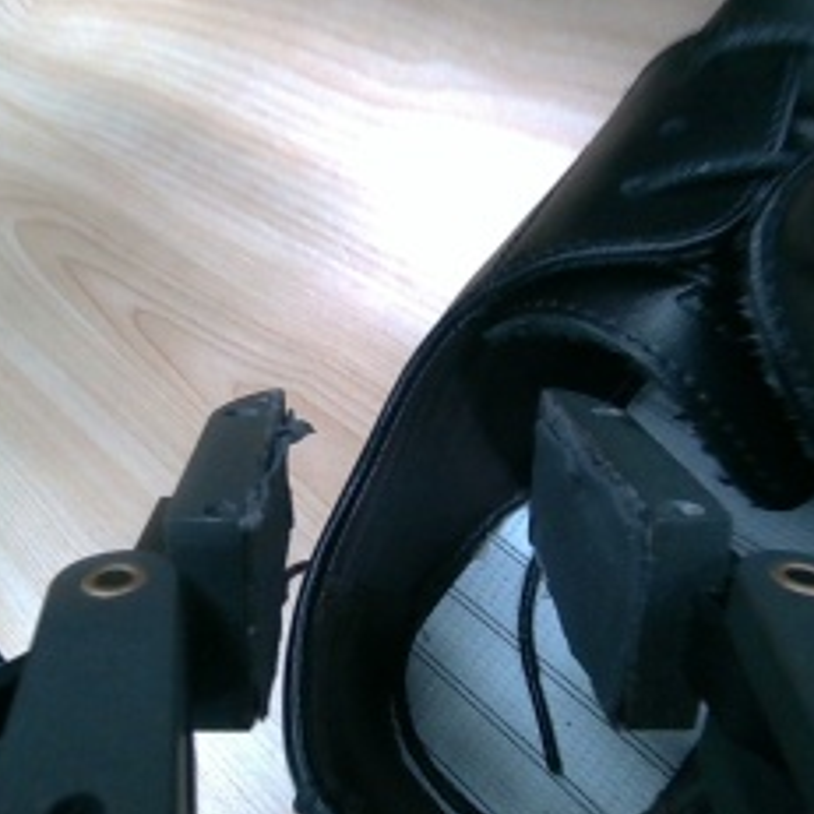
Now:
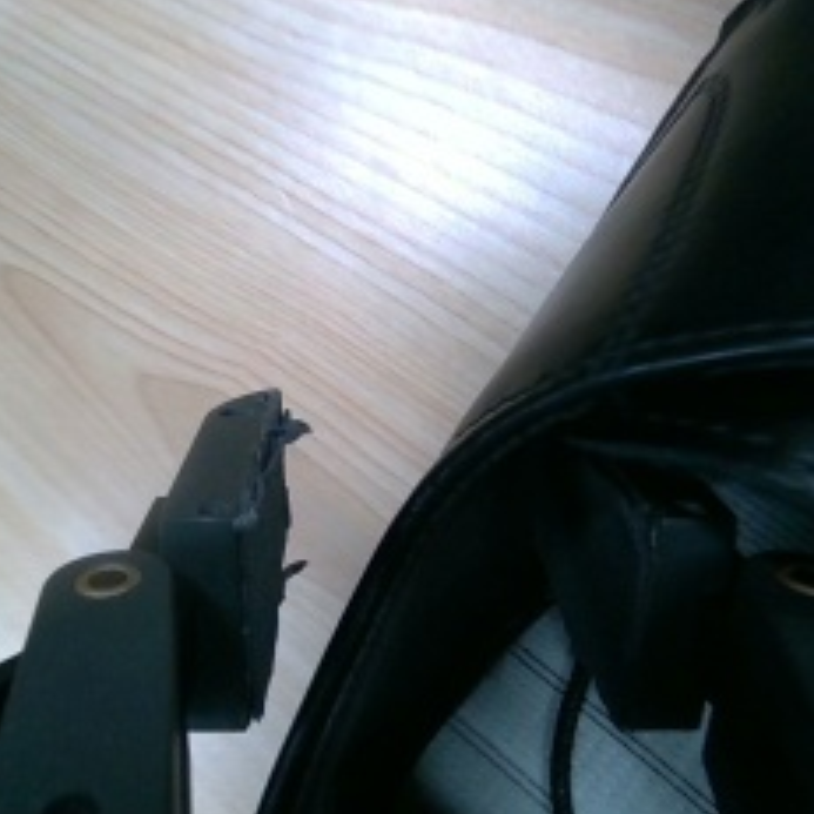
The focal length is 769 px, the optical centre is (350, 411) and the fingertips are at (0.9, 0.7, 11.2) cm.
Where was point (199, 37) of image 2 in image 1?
[283, 141]
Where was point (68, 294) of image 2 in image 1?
[182, 327]
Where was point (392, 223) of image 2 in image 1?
[422, 266]
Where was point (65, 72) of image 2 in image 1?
[184, 170]
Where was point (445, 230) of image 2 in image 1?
[460, 269]
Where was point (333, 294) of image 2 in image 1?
[378, 319]
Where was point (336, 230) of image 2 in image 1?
[381, 273]
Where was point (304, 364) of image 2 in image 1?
[358, 370]
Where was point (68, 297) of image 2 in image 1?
[182, 330]
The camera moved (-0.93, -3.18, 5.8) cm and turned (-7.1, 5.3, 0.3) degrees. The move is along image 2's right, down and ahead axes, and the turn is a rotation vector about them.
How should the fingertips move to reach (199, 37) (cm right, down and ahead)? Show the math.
In image 1: (283, 141)
Lens distortion: small, but there's too little parallax to triangulate reliably
Depth by eye ≈ 20.5 cm
Right of the camera = (x − centre x) × depth / focal length = (199 − 350) × 20.5 / 769 = -4.0 cm
Down from the camera = (y − centre y) × depth / focal length = (37 − 411) × 20.5 / 769 = -10.0 cm
Offset = (right, down, depth) − fingertips = (-4.0, -10.0, 20.5) − (0.9, 0.7, 11.2) = (-4.9, -10.7, 9.3) cm
Between the fingers? no
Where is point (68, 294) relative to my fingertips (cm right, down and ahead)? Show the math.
In image 1: (182, 327)
Lens distortion: small
With the camera's turn undone = (182, 327) rotated by (7.1, -5.3, -0.3) degrees = (100, 226)
Disparity in y = 226 − 294 = -68 px
Pixels from centre = 226 − 411 = -185 px
Depth = (focal length × move down − pixels from centre × move ahead) / disparity = (769 × (-3.18) − (-185) × 5.8) / (-68) = (-2445.42 − (-1073)) / (-68) = -1372.42 / (-68) = 20.2 cm
Right of the camera = (x − centre x) × depth / focal length = (68 − 350) × 20.2 / 769 = -7.4 cm
Down from the camera = (y − centre y) × depth / focal length = (294 − 411) × 20.2 / 769 = -3.1 cm
Offset = (right, down, depth) − fingertips = (-7.4, -3.1, 20.2) − (0.9, 0.7, 11.2) = (-8.3, -3.8, 9.0) cm
Between the fingers? no
